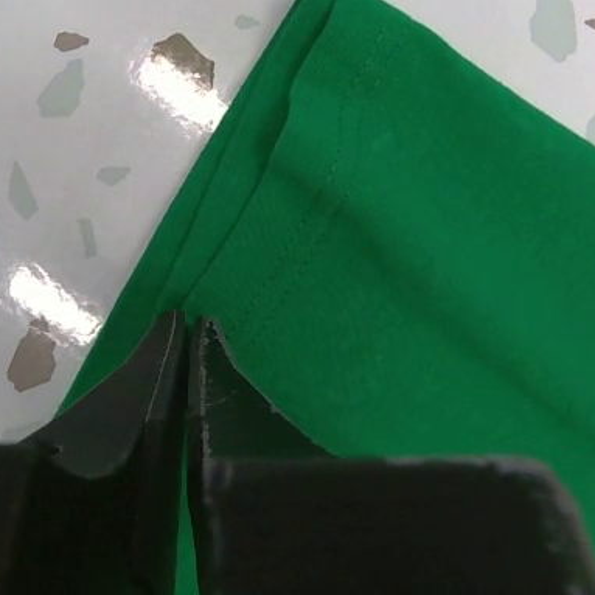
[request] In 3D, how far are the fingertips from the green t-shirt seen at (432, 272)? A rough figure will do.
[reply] 6 centimeters.
